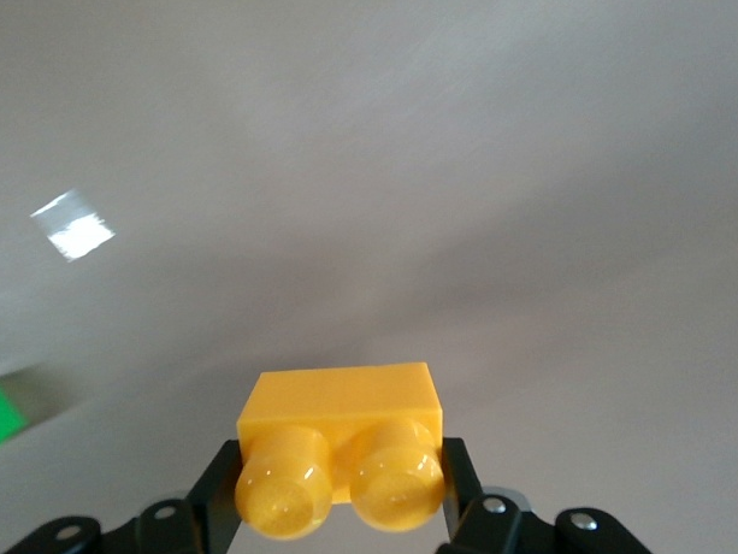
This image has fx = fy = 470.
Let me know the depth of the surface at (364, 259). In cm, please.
It's 26.0 centimetres away.

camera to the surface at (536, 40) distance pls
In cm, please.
Roughly 24.3 centimetres from the viewpoint.

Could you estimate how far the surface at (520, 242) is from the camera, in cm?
Close to 26.6 centimetres.

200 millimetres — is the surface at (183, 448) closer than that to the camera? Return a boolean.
false

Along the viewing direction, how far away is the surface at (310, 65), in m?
Around 0.236 metres.

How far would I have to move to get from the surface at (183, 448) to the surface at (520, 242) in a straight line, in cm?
I'd say 23.0 centimetres.

